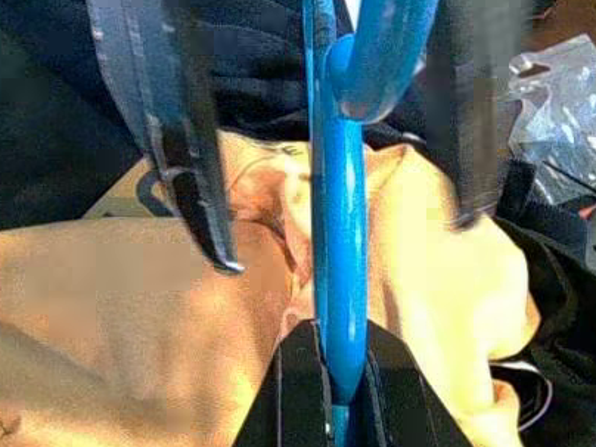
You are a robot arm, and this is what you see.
How far from the camera would you say the spot at column 205, row 179 is? Tell me briefly.
Somewhere near 7.8 cm.
Is the spot at column 273, row 270 more in the foreground than the spot at column 337, row 366?
no
From where this photo was taken, how far away is the spot at column 77, row 419? Tell me briefly.
Depth: 15.6 cm.
How far away from the viewer does the spot at column 73, row 269 sit? Tell me briefly.
The depth is 17.8 cm.
Could you estimate how far the spot at column 394, row 281 is from the camera? Tell me briefly.
Somewhere near 16.4 cm.
